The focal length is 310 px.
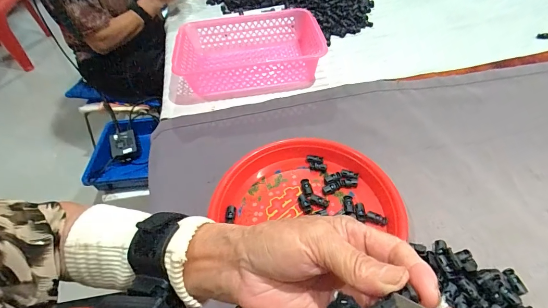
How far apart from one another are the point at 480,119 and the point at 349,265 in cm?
50.5

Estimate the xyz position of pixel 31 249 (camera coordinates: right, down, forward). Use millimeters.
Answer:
(-193, 76, 254)

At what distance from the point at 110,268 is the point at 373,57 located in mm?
654

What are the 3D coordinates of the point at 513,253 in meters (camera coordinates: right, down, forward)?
(0.299, 0.123, 0.396)

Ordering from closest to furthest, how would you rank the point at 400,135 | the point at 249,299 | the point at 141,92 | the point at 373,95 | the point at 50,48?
the point at 249,299 → the point at 400,135 → the point at 373,95 → the point at 141,92 → the point at 50,48

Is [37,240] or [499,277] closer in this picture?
[37,240]

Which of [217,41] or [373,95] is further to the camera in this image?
[217,41]

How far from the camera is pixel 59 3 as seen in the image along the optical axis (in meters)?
0.757

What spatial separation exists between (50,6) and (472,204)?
3.405 feet

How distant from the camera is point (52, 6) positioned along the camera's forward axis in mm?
781

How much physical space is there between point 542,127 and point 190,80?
0.637 meters

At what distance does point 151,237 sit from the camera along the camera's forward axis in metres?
0.237

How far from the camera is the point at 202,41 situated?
29.34 inches

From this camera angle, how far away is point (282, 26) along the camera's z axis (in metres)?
0.745

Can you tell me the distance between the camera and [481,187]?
17.98 inches

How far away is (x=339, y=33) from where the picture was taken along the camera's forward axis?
0.784 m

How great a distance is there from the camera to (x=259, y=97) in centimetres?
63.5

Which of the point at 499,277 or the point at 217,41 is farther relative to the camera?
the point at 217,41

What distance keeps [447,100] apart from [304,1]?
0.497m

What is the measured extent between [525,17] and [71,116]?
2.150 metres

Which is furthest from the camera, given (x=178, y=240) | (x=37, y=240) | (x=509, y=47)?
(x=509, y=47)

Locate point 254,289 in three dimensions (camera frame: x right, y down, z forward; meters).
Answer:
(-0.012, 0.083, 0.199)

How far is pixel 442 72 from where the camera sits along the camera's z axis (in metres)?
0.647
